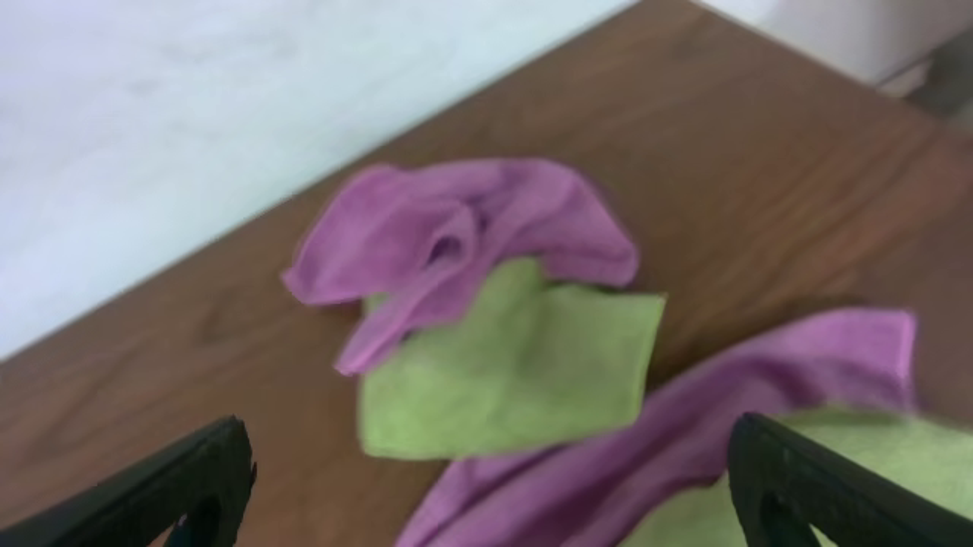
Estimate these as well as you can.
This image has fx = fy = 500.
- How far must the jaws travel forward to reach the level of the cloth located at (x=411, y=237)?
- Approximately 24 centimetres
- My fingers vs the cloth located at (x=411, y=237): how far apart, left to right?
- Left 5 centimetres
